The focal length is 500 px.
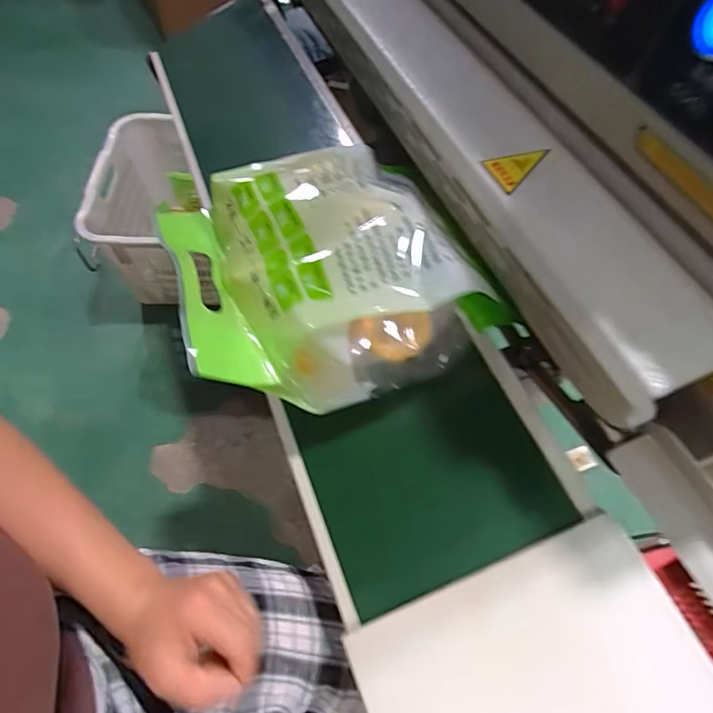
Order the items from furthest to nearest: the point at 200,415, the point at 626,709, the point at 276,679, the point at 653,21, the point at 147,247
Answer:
1. the point at 200,415
2. the point at 147,247
3. the point at 276,679
4. the point at 626,709
5. the point at 653,21

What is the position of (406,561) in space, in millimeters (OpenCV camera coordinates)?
(38, 157, 398)

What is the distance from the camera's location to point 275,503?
107.9cm

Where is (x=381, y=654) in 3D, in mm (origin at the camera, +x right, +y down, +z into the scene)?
(18, 214, 375)

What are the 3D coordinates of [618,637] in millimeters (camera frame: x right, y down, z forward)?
(170, 182, 342)

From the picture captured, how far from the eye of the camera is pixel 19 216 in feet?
4.694

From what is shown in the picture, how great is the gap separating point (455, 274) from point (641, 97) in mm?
149

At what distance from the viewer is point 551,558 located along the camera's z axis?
360 millimetres

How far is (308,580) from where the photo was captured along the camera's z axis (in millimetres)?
485

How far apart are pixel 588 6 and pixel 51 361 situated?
1318 millimetres

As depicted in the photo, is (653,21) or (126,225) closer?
(653,21)

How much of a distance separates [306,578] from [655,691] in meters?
0.282

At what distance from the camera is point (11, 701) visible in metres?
0.235

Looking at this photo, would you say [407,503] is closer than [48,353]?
Yes

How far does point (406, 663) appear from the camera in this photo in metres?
0.373

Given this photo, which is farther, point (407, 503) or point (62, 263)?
point (62, 263)

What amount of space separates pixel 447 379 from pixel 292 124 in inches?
26.68

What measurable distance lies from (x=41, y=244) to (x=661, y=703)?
5.226 ft

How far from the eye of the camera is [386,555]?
1.320ft

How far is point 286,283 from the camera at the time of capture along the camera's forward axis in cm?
36.5

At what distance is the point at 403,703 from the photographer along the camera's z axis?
0.369 meters

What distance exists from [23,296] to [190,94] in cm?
76.5

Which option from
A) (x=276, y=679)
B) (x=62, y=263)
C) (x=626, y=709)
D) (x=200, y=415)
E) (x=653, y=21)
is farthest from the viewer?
(x=62, y=263)
